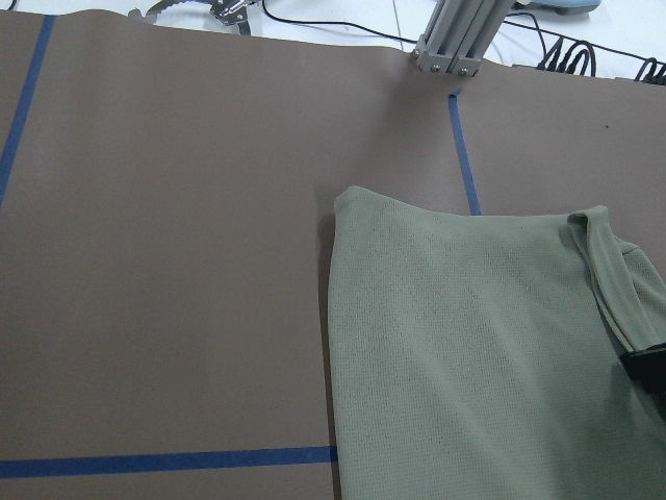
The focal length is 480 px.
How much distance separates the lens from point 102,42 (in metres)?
0.45

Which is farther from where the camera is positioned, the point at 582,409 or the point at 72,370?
the point at 582,409

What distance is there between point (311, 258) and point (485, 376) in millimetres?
163

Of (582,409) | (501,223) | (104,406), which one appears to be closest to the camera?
(104,406)

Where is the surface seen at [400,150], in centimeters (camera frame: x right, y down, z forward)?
(6.4, -9.8, 46.3)

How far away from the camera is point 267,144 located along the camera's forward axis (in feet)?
1.43

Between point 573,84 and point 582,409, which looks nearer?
point 582,409

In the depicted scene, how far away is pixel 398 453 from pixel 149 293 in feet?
0.69

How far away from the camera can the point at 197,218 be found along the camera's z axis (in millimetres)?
388

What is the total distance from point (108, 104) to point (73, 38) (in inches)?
3.46

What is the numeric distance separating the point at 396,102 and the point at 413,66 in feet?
0.20

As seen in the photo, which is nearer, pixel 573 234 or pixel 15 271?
pixel 15 271

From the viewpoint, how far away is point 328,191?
42.6 cm

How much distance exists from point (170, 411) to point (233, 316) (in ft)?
0.25

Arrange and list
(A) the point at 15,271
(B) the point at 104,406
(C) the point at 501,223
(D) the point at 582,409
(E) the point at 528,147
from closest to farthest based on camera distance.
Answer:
(B) the point at 104,406, (A) the point at 15,271, (D) the point at 582,409, (C) the point at 501,223, (E) the point at 528,147

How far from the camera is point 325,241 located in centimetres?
40.3

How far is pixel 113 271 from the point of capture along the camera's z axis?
1.167 feet

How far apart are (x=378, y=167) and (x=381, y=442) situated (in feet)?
0.79

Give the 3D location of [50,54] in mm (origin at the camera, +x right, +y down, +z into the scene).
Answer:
(-255, -178, 434)

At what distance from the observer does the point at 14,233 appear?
35.4 cm

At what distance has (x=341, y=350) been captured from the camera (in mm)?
358

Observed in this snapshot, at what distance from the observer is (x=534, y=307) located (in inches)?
16.10

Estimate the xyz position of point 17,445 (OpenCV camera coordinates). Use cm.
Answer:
(-19.3, 11.8, 29.4)
